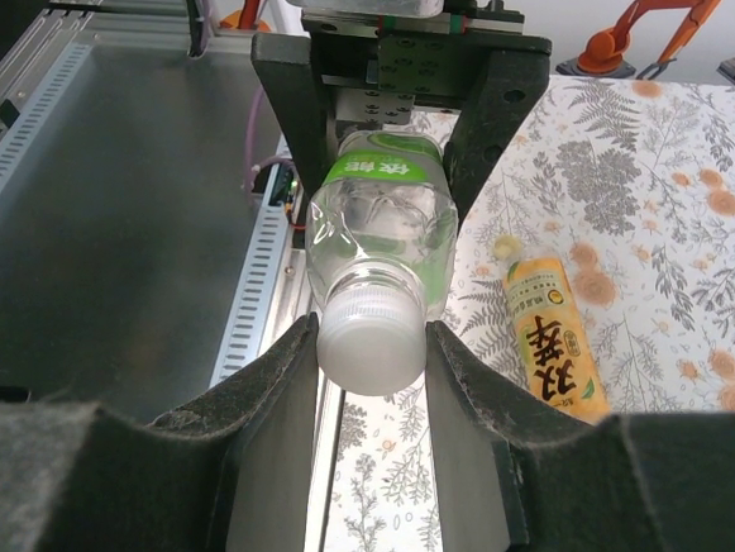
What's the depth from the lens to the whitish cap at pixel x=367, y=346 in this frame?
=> The camera is 5.4 inches from the whitish cap at pixel x=367, y=346.
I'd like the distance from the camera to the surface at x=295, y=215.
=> It's about 23.5 inches away.
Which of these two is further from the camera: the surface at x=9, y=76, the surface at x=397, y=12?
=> The surface at x=9, y=76 is deeper.
